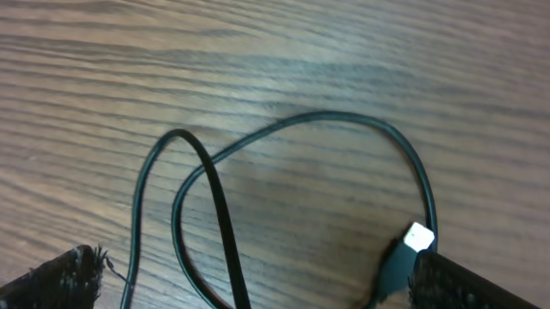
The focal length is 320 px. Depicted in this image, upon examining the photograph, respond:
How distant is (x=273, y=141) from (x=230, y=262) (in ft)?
0.253

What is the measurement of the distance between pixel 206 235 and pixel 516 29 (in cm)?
20.4

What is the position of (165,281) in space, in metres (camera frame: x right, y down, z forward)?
(-0.069, 0.079, 0.194)

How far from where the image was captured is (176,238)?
0.620ft

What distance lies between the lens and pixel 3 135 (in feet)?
0.631

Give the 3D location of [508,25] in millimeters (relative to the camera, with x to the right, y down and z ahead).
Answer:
(122, -67, 167)

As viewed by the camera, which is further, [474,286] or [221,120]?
[221,120]

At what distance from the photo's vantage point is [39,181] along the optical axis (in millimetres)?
194

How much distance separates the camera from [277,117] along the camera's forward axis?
0.590ft

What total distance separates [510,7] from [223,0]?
6.02 inches

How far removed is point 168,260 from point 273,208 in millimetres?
73

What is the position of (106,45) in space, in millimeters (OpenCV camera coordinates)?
(-102, -66, 183)

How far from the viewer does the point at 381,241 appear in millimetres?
182

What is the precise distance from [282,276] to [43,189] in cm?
16.1

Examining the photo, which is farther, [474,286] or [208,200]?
[208,200]

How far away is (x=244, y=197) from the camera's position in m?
0.185

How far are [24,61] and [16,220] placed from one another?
0.103m

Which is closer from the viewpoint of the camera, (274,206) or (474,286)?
(474,286)

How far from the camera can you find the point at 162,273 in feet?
0.634

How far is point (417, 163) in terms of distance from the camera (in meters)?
0.175

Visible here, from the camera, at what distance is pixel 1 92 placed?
0.623 feet
